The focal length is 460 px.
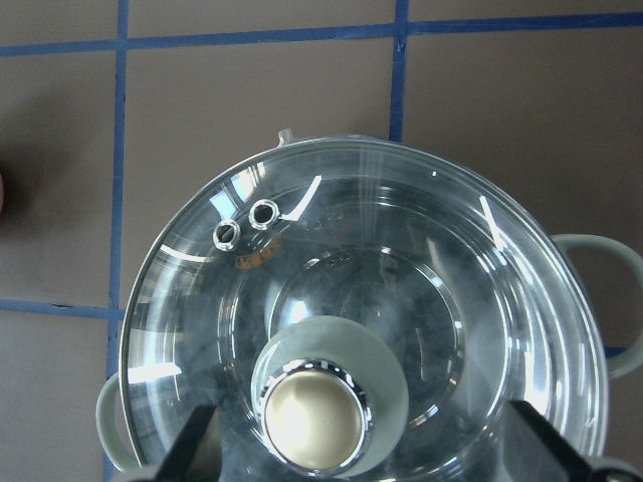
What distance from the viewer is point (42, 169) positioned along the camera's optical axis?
1.396ft

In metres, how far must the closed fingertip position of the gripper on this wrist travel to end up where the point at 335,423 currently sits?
0.014

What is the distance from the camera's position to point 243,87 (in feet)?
1.266

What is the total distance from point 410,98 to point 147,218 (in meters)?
0.243

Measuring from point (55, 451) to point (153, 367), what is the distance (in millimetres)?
255

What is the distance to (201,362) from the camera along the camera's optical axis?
0.282 metres

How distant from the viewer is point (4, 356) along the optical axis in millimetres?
434

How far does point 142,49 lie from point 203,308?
25.8 cm

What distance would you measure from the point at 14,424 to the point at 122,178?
255 mm

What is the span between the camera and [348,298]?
1.037 ft

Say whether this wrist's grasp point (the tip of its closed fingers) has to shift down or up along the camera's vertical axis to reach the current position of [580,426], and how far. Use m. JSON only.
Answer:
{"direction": "down", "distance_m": 0.026}

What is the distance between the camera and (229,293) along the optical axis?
289 mm

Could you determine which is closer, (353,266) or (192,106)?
(353,266)

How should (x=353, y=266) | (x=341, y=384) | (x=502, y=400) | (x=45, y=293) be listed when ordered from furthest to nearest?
(x=45, y=293)
(x=353, y=266)
(x=502, y=400)
(x=341, y=384)

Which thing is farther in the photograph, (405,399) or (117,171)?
(117,171)

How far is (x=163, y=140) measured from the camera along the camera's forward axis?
1.314 feet

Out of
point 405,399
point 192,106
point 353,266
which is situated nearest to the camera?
point 405,399

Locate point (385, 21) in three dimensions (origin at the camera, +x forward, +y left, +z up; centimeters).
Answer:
(36.2, -4.5, 16.9)

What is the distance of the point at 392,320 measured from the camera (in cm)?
31.0

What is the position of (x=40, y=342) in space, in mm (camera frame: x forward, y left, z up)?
(427, 265, -97)

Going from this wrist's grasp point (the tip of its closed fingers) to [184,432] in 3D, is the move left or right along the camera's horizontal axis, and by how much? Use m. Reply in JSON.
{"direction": "left", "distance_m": 0.050}

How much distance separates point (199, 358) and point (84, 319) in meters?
0.196

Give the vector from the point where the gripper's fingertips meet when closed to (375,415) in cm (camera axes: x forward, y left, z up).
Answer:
(1.8, -0.7, -0.8)

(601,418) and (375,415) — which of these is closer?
(375,415)

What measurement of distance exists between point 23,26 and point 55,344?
298 mm

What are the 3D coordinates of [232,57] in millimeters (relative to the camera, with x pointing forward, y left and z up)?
(388, 79, 151)

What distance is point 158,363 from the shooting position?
26.2 cm
